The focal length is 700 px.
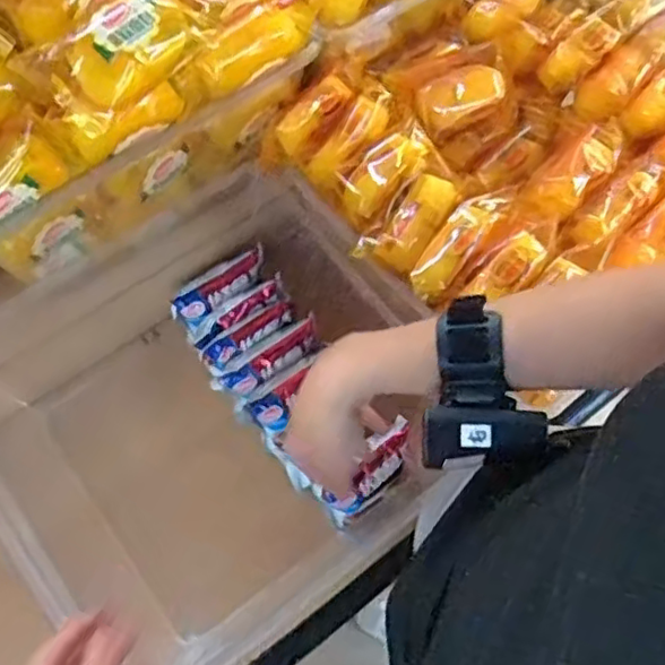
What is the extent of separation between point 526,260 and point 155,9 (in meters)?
0.289

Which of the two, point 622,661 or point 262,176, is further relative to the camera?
point 262,176

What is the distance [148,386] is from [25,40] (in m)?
0.338

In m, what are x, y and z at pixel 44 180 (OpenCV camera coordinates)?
(-0.183, -0.097, 0.446)

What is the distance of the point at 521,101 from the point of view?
0.601 meters

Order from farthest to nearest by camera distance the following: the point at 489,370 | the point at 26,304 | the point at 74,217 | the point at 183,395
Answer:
the point at 183,395, the point at 26,304, the point at 74,217, the point at 489,370

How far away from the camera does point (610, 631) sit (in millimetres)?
272

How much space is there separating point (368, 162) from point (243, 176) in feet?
0.332

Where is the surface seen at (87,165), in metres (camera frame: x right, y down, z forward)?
(-0.160, -0.109, 0.460)

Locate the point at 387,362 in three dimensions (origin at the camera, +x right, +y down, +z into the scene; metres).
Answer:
(0.033, 0.018, 0.425)

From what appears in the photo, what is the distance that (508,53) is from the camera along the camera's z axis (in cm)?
57.9

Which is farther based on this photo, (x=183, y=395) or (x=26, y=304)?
(x=183, y=395)

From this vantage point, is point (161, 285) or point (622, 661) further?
point (161, 285)

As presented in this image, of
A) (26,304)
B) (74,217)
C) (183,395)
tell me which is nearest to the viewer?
(74,217)

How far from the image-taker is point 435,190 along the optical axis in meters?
0.535

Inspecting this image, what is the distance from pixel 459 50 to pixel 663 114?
0.555ft

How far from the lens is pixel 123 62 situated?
0.407m

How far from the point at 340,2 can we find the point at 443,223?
0.586ft

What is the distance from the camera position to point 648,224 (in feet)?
1.695

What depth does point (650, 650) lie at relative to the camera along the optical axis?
0.862ft

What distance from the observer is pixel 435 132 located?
58.7cm

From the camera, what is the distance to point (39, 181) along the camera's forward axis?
445 millimetres

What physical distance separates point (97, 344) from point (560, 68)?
460 millimetres
